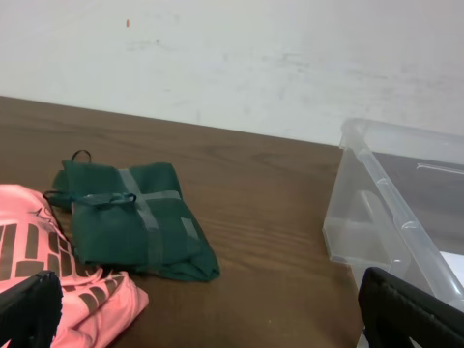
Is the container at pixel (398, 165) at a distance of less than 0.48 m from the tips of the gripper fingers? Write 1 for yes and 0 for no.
1
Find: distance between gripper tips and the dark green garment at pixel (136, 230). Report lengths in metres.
0.190
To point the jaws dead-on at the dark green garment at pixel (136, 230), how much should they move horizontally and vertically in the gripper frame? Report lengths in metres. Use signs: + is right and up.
[-0.059, -0.093]
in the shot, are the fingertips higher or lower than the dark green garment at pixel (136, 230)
lower
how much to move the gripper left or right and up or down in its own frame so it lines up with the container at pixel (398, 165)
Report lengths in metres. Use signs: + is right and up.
[0.220, -0.075]
